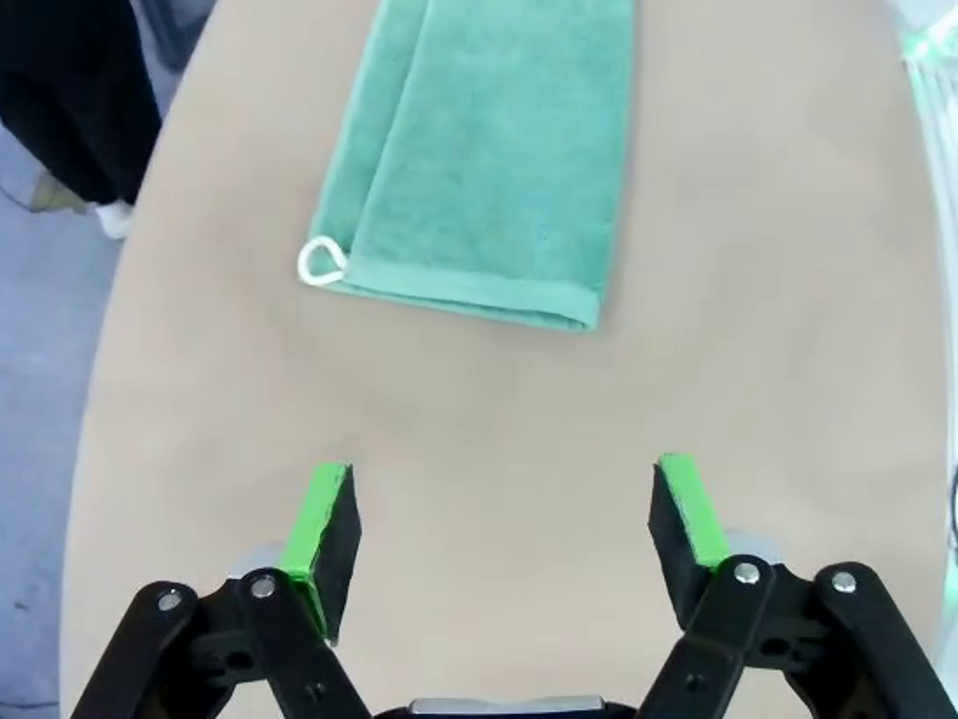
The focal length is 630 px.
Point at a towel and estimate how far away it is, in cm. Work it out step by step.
Location: (479, 116)
Endpoints: (354, 86), (628, 133)
Apparent span = √((628 − 354)² + (133 − 86)²) = 278 px
Physical span ≈ 19.3 cm
Distance from the camera = focal length × physical span / apparent span = 630 × 19.3 / 278 = 43.7 cm
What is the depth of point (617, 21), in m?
0.449
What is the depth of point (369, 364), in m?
0.367
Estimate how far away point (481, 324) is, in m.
0.379
